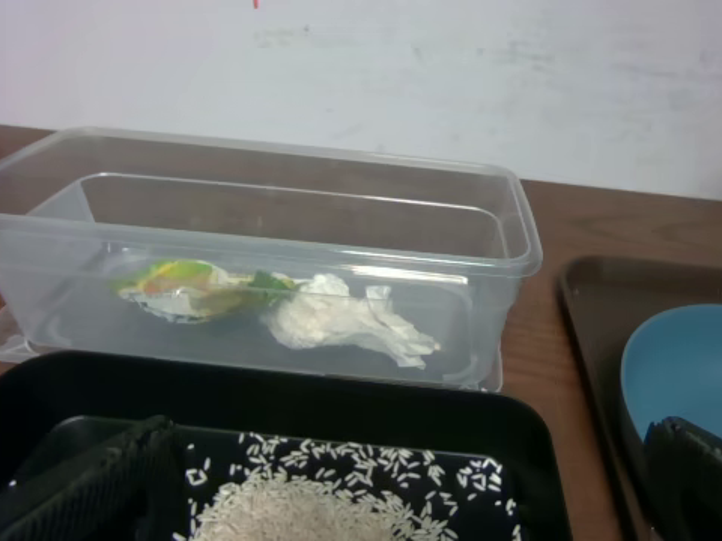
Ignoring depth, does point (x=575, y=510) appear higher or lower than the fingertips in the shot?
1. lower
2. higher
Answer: 1
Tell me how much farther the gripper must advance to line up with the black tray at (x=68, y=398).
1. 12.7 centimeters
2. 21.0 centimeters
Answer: 1
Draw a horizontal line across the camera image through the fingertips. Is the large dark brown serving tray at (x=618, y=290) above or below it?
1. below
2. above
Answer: 2
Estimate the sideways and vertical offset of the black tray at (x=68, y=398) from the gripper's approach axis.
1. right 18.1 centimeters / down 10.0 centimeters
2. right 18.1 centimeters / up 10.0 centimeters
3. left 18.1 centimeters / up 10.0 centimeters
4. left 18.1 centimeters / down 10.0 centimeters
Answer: 4
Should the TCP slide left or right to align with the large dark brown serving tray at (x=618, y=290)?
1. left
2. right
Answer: 2
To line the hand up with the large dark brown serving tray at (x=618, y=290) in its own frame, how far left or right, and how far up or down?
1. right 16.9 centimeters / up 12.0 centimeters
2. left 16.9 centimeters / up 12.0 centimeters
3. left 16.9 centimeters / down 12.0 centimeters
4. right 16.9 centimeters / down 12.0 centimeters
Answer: 4
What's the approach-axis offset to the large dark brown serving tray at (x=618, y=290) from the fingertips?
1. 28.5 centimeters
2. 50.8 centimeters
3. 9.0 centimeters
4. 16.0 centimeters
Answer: 1
